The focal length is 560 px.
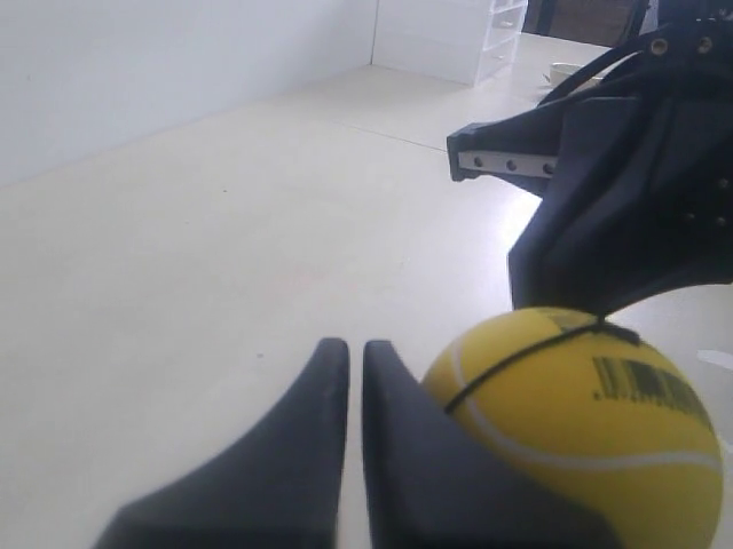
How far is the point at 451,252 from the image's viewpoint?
532 millimetres

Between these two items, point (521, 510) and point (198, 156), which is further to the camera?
point (198, 156)

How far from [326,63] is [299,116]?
0.223 m

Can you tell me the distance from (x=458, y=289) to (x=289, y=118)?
450 mm

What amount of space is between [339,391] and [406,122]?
2.589ft

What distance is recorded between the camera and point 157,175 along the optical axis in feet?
2.029

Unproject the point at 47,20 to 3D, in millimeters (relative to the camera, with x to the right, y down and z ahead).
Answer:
(-298, -216, 536)

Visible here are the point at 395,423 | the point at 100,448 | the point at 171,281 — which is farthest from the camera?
the point at 171,281

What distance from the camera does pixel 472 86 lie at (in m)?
1.063

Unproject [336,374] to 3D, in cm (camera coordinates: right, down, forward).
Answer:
(-0.5, 2.2, 9.8)

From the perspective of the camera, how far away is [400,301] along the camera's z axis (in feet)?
1.499

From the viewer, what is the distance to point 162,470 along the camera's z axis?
1.007ft

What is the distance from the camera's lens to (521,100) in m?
1.012

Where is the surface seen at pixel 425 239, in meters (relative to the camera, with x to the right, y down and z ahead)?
(0.060, -0.009, 0.548)

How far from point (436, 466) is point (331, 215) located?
509 millimetres

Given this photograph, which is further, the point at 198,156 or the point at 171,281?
the point at 198,156

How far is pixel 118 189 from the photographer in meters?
0.582

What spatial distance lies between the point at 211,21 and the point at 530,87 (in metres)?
0.632

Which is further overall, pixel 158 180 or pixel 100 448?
pixel 158 180

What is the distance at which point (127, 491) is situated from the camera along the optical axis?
29.5cm

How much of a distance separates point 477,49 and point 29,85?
78.1 cm

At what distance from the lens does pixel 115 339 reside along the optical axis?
39.2cm

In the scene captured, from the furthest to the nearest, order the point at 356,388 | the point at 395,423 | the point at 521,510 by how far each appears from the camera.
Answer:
the point at 356,388 > the point at 395,423 > the point at 521,510
